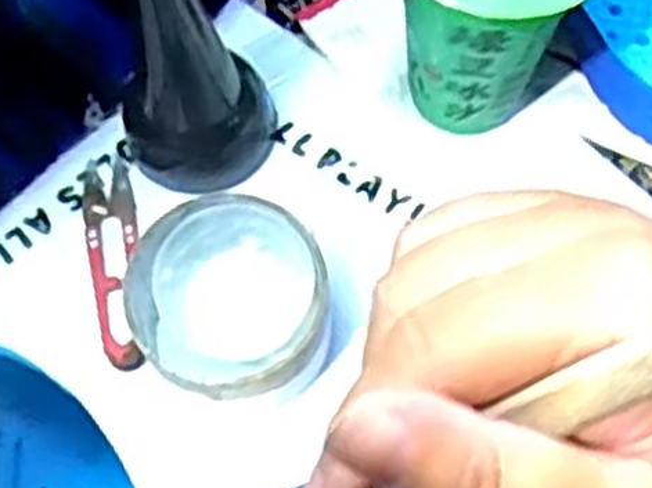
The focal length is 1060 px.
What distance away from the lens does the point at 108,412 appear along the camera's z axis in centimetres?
45.5

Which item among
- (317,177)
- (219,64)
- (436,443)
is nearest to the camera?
(436,443)

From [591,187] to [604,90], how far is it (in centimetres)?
4.9

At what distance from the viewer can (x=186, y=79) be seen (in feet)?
1.48

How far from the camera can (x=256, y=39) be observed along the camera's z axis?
1.751 ft

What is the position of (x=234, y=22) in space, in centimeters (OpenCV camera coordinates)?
(-4.6, -11.2, 53.7)

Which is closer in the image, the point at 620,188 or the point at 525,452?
the point at 525,452

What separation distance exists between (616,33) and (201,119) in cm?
20.2

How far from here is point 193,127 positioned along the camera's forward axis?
483 millimetres

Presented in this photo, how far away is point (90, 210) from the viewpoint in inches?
19.58

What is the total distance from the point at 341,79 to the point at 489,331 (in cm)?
34.6

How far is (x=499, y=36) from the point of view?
1.371 feet

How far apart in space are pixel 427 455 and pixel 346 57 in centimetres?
36.9

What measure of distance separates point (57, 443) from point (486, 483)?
102mm

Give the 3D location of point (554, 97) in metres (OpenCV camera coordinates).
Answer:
(0.113, -0.072, 0.516)

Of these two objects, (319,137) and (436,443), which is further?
(319,137)

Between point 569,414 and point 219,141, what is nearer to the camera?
point 569,414

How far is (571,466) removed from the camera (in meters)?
0.19

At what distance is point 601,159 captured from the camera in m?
0.50

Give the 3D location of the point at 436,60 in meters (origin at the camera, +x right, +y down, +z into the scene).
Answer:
(0.048, -0.079, 0.452)

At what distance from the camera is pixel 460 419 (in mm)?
183

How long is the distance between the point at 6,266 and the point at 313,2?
19.9 centimetres

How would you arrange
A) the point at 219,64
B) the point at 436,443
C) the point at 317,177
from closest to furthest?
the point at 436,443 → the point at 219,64 → the point at 317,177
